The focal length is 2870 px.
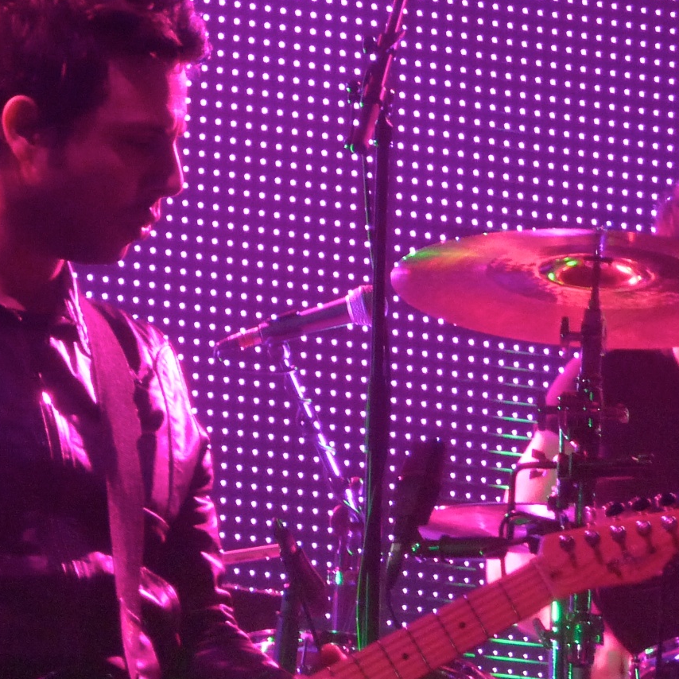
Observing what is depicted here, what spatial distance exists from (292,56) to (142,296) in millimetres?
1238

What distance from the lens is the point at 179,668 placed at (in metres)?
4.85

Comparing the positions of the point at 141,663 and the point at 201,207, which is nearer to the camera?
the point at 141,663

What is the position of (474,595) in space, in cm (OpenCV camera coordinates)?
(22, 41, 461)

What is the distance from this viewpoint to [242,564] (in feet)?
37.4

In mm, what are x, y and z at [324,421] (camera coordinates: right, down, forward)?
(-59, 331, 11549)

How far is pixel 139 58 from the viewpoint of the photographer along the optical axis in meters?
4.77

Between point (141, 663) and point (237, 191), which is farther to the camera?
point (237, 191)

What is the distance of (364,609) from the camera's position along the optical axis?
6192mm

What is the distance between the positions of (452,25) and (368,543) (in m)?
6.13

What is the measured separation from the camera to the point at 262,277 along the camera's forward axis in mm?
11501

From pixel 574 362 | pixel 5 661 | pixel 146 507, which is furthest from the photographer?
pixel 574 362

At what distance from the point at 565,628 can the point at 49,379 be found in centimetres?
267

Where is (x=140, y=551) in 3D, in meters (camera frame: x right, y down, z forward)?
(-0.32, 0.34, 4.58)

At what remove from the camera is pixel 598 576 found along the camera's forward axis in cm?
475

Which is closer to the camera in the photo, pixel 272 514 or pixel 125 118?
pixel 125 118

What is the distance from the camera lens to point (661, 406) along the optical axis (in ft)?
31.5

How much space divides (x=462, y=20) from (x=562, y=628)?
5.43 meters

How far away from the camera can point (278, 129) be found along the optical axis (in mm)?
11646

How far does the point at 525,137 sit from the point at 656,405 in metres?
2.78

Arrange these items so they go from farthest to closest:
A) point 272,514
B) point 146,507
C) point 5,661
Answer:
point 272,514 → point 146,507 → point 5,661

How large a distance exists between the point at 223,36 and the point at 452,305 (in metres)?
3.32

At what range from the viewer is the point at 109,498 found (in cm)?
459
